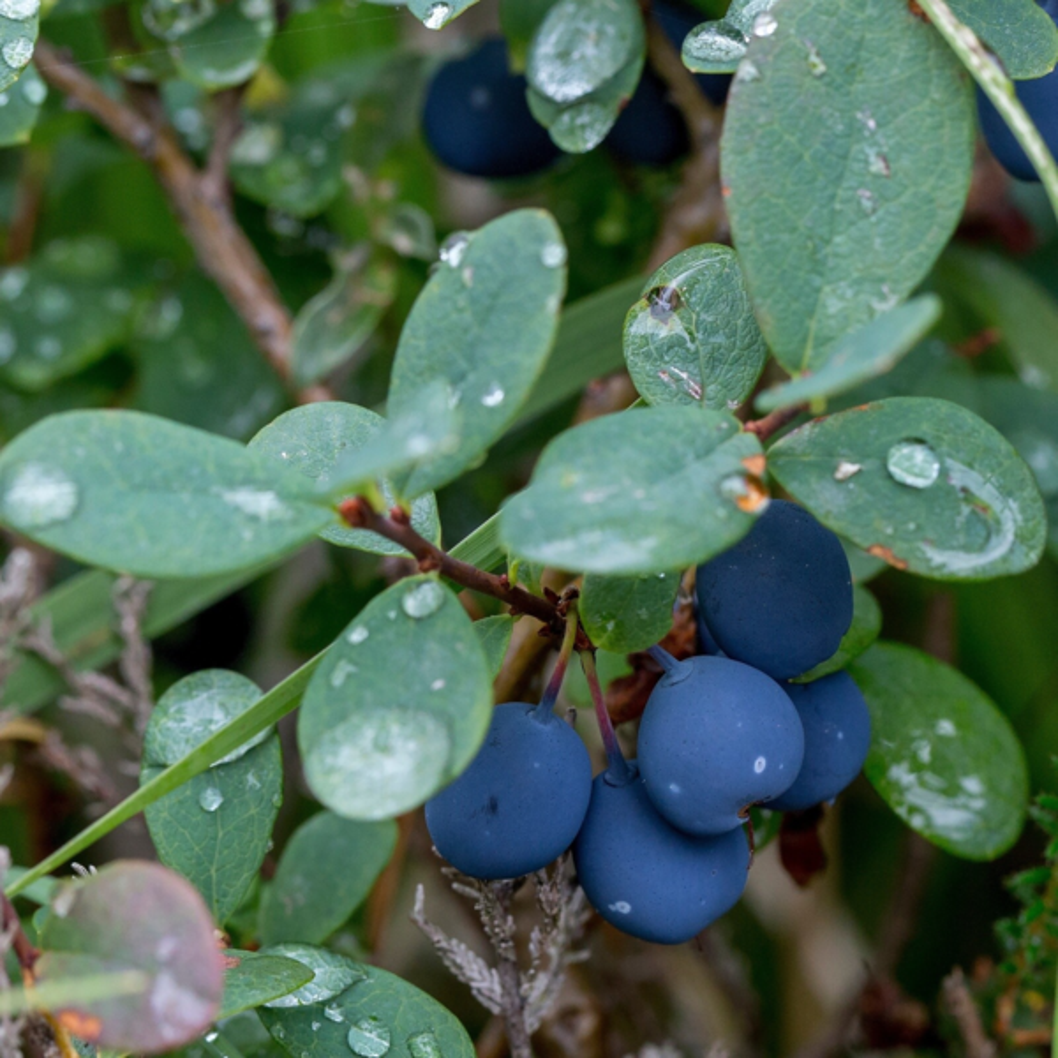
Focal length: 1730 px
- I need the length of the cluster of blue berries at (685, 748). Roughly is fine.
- 25 millimetres
